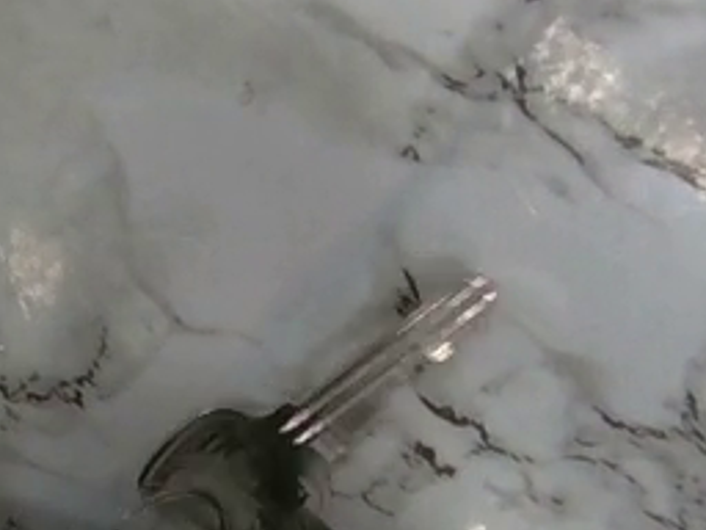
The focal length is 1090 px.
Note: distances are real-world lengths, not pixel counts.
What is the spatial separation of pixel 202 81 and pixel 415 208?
0.03 meters

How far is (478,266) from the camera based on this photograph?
5.65 inches

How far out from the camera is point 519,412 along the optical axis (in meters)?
0.15

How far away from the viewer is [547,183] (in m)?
0.14

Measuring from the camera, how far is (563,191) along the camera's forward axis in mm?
142

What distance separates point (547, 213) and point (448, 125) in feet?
0.06

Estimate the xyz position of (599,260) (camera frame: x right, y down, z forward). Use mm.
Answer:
(30, 0, 144)

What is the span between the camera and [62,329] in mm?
144

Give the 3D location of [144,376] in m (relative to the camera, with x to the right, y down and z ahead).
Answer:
(-0.028, 0.015, 0.146)

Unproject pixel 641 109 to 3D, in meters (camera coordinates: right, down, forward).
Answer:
(0.034, -0.018, 0.140)

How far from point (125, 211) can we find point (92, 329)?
17mm

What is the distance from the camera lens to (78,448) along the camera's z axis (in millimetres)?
148

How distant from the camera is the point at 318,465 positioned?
14.8cm

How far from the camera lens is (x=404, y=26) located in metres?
0.14

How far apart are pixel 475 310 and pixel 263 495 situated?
1.50 inches

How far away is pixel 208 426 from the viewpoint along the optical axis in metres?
0.15

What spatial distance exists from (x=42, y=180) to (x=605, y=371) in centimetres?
7.7
